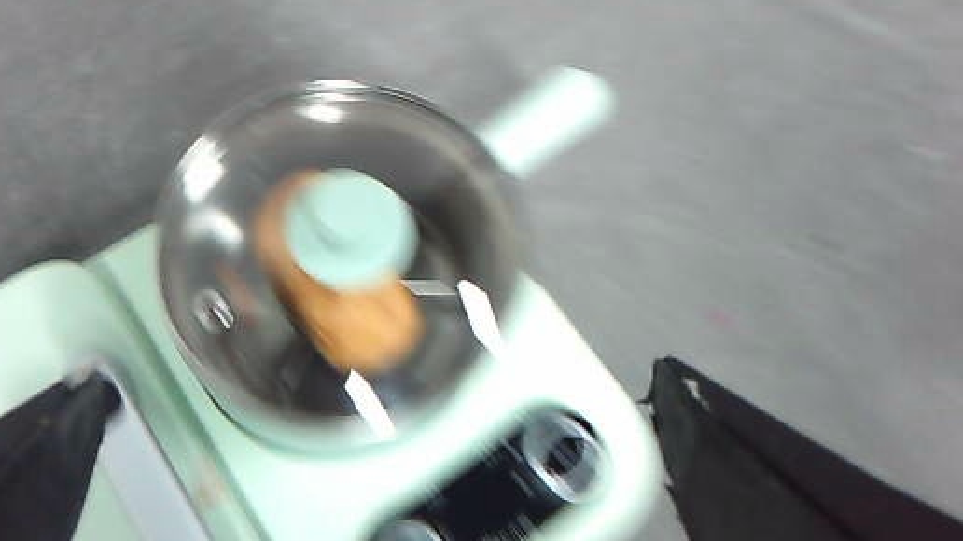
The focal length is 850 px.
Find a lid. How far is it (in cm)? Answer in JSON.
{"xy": [342, 226], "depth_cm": 32.2}
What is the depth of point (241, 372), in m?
0.335
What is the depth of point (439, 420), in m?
0.416
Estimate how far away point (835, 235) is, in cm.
52.6
